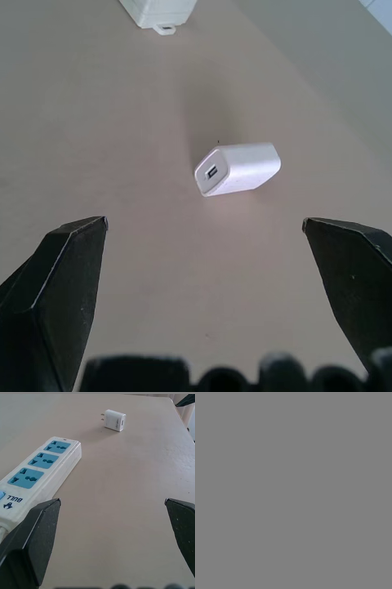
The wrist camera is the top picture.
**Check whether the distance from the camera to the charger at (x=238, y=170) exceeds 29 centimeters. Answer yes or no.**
no

